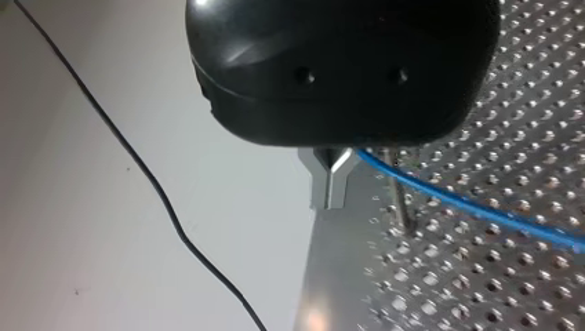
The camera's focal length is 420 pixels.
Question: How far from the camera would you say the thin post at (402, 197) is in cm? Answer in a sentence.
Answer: In this image, the depth of the thin post at (402, 197) is roughly 28.9 centimetres.

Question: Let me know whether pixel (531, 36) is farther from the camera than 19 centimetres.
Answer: Yep

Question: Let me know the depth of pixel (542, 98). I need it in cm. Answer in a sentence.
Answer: Pixel (542, 98) appears at a camera distance of 33.8 centimetres.

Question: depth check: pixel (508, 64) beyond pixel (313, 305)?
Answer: Yep

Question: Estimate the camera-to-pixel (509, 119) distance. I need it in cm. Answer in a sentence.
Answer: Pixel (509, 119) lies at roughly 33.7 centimetres from the camera.

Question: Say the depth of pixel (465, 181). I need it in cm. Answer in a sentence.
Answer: Measured from the camera, pixel (465, 181) is 32.6 centimetres away.

